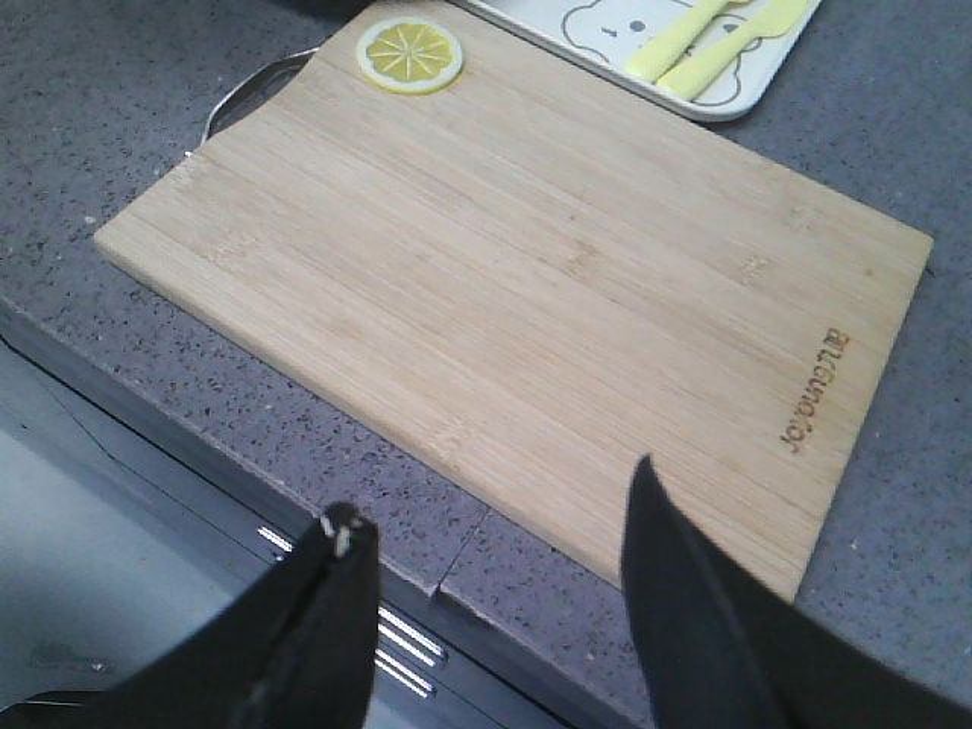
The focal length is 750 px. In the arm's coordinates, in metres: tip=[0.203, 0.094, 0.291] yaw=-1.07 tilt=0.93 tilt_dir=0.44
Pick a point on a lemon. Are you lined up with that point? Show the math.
Lemon: at (406, 53)
Where the gripper would land if lowered straight down: (460, 701)
Error right in the picture: about -0.032 m
Error up in the picture: about 0.317 m
Picture right, in the arm's axes = (cos(yaw), sin(yaw)) = (cos(-1.07), sin(-1.07)) = (0.480, -0.877)
Picture up, in the arm's axes = (-sin(yaw), cos(yaw)) = (0.877, 0.480)
Move = error right * picture right + error up * picture up = -0.032 * (0.480, -0.877) + 0.317 * (0.877, 0.480) = (0.263, 0.180) m
Goal = tip + move = (0.203, 0.094) + (0.263, 0.180) = (0.466, 0.274) m
Length of the move = sqrt(0.263^2 + 0.180^2) = 0.319 m
Lined up (within 0.02 m)? 0.319 >= 0.02, so no
